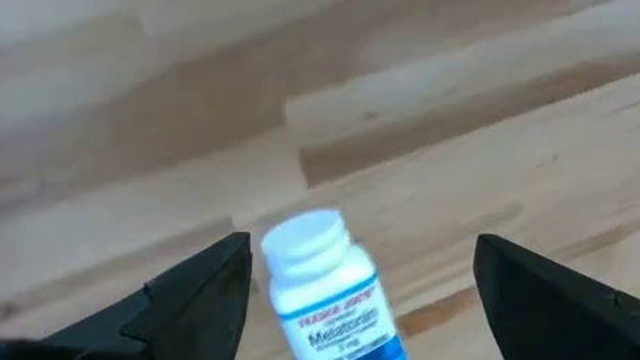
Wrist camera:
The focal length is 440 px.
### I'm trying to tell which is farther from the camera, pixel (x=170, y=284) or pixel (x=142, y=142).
Pixel (x=142, y=142).

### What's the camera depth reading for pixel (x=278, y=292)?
200 mm.

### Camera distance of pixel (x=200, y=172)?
207 mm.

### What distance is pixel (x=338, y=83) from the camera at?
212 mm.

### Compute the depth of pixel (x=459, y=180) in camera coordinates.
237 mm.

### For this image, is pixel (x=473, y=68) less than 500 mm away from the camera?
Yes.

